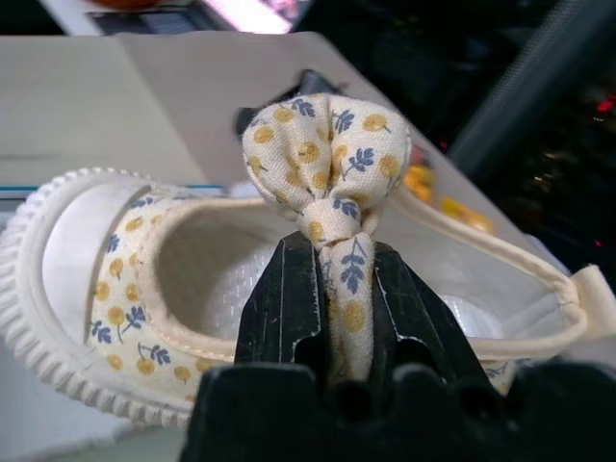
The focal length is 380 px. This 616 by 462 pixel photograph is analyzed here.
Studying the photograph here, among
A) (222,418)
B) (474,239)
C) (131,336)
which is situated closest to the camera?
(222,418)

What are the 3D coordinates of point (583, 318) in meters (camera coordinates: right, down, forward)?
(0.114, 0.036, 0.153)

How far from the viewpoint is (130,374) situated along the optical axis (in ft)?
0.387

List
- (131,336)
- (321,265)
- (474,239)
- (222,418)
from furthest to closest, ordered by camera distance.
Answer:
(474,239), (131,336), (321,265), (222,418)

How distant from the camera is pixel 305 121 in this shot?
0.316ft

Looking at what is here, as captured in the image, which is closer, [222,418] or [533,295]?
[222,418]

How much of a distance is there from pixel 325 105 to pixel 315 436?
0.258 ft

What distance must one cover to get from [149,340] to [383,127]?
9.2 cm

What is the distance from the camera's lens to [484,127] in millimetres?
791

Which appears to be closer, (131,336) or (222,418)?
(222,418)

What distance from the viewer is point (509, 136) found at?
0.821m

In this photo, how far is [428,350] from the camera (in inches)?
2.44

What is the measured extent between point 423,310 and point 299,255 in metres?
0.026

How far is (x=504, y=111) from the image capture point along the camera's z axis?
2.562ft

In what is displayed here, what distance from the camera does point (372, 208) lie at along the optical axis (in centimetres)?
9.2

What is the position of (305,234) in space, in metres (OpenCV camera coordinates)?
(0.000, 0.001, 0.086)

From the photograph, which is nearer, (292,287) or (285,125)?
(292,287)

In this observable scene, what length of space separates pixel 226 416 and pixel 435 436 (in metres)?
0.030

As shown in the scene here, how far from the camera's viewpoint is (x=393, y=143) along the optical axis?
3.66 inches

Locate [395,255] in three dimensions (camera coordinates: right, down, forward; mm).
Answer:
(19, 5, 78)

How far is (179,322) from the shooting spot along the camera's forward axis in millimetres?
119

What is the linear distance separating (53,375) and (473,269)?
16.8 centimetres
